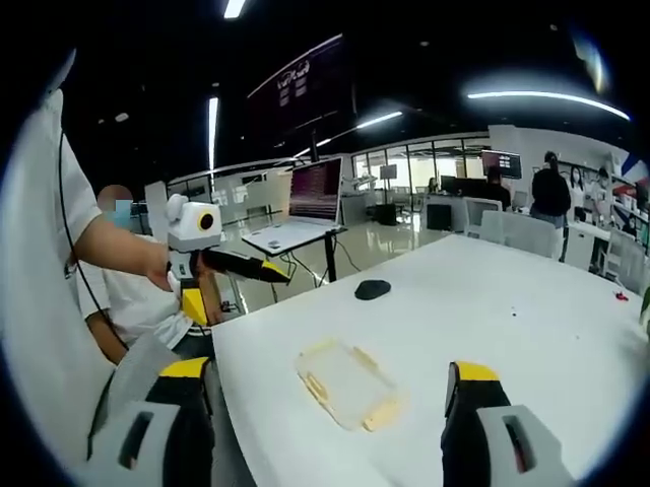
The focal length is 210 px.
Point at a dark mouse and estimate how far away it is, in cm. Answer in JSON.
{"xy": [373, 288], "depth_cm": 56.5}
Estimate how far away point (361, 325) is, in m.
0.454
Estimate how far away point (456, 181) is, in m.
3.872
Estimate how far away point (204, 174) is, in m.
5.000
